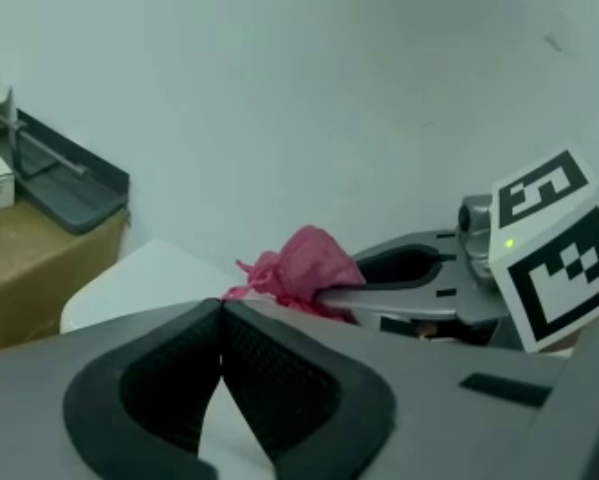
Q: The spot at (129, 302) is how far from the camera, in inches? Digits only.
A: 6.3
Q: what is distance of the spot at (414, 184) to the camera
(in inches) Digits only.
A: 11.1
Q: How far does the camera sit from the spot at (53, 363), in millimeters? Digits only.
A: 54
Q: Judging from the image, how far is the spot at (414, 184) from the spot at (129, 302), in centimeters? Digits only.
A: 27.5
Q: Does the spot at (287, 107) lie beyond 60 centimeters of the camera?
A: no
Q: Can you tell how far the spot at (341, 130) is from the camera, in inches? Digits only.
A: 10.4
